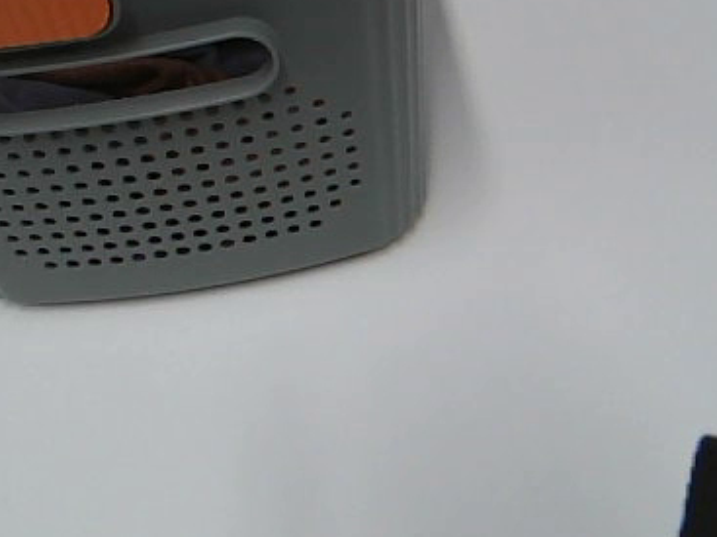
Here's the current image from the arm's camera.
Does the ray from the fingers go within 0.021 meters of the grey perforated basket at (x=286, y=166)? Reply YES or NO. NO
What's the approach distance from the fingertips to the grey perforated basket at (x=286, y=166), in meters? 0.290
